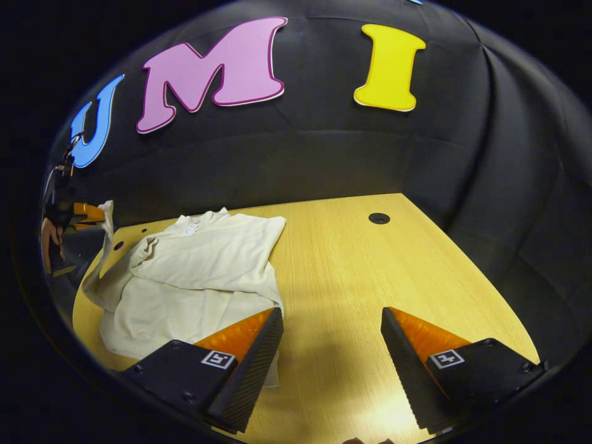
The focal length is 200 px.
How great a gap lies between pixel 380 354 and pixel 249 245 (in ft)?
1.094

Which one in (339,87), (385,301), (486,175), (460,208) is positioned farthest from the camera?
(460,208)

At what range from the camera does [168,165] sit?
0.438 meters

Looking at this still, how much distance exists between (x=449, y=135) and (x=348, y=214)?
0.417m

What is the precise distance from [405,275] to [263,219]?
0.358m

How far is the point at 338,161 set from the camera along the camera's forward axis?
1.551ft

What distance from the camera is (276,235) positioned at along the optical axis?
0.433 metres

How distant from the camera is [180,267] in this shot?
14.82 inches

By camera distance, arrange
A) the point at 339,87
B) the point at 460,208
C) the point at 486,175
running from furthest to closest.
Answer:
1. the point at 460,208
2. the point at 486,175
3. the point at 339,87

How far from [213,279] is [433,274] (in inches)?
15.93

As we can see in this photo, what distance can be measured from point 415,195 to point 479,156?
11.36 inches

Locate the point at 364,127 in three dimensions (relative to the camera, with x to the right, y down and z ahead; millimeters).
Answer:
(153, -258, 403)

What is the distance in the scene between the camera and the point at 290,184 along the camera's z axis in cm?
52.4

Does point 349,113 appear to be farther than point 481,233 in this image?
No

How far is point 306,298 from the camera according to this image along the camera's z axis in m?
0.295

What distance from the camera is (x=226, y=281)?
32.9 centimetres

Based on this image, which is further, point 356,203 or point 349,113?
point 356,203

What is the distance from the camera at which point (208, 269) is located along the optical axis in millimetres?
364

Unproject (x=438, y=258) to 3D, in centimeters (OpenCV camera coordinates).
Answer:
(27.2, 8.1, 30.4)

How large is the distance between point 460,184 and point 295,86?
62.2cm

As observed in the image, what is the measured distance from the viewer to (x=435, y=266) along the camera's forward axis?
0.948ft

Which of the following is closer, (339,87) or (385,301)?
(385,301)

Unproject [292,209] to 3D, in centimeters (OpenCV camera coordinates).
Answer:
(-1.0, -4.0, 54.9)
